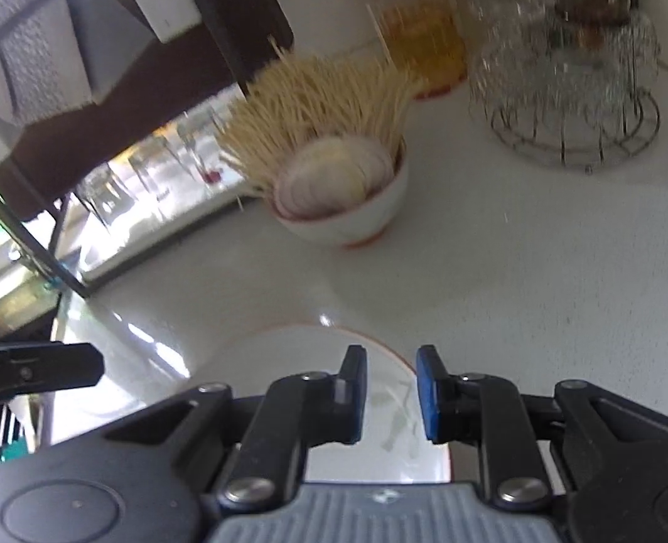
### How far back from the lens is the red-lidded jar at pixel (412, 14)? [millimetres] Use a full sentence.
The red-lidded jar at pixel (412, 14) lies at roughly 425 mm from the camera.

### How far back from the lens is the point at (620, 77)? [millimetres] Use a full sentence.
The point at (620, 77) lies at roughly 279 mm from the camera.

### How far back from the lens is the point at (602, 408)? [millimetres] Use a full sentence.
The point at (602, 408) lies at roughly 75 mm from the camera.

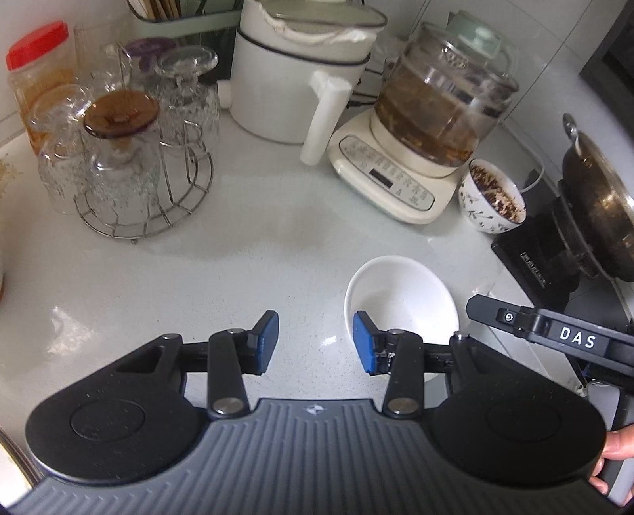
### How far back from the lens is the white bowl at pixel (408, 293)? [millimetres] Use a full sentence.
The white bowl at pixel (408, 293) lies at roughly 293 mm from the camera.

### How far back from the lens is the point at (458, 245)? [millimetres] Use a full sentence.
The point at (458, 245) lies at roughly 380 mm from the camera.

### How far back from the lens is the point at (231, 179)? [millimetres] Use a full sentence.
The point at (231, 179) lies at roughly 322 mm from the camera.

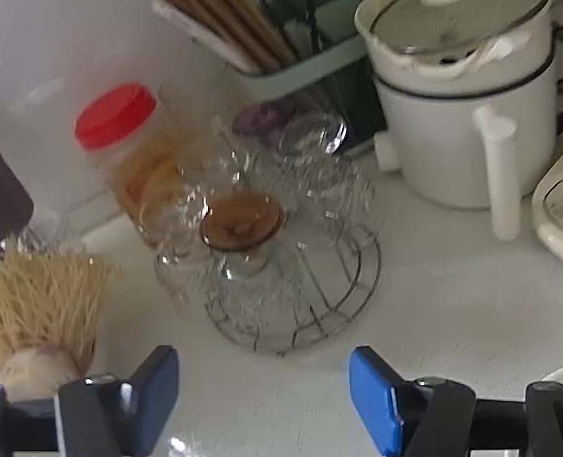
### How far back from the lens is the point at (509, 108)? [millimetres] Use a full sentence.
The point at (509, 108) lies at roughly 380 mm from the camera.

### How far back from the lens is the point at (15, 358)? [millimetres] Use a full sentence.
The point at (15, 358) lies at roughly 389 mm from the camera.

### How far back from the lens is the point at (479, 340)? [millimetres] Use a full sentence.
The point at (479, 340) lies at roughly 381 mm from the camera.

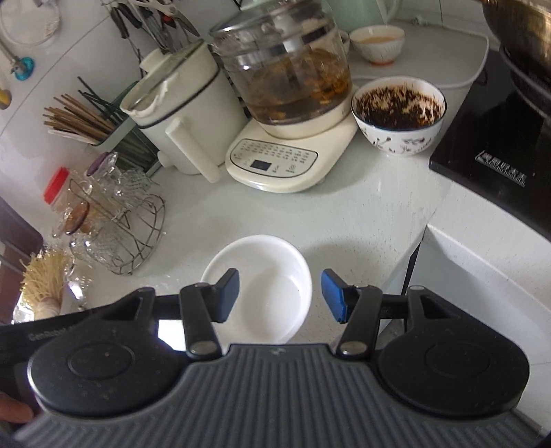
### How far back from the lens is the empty white bowl at pixel (272, 276)? [millimetres] Use a full sentence.
The empty white bowl at pixel (272, 276) lies at roughly 277 mm from the camera.

### How far back from the lens is the point at (326, 332)? [millimetres] Use a full sentence.
The point at (326, 332) lies at roughly 222 mm from the camera.

### How far back from the lens is the point at (76, 148)? [millimetres] Use a full sentence.
The point at (76, 148) lies at roughly 431 mm from the camera.

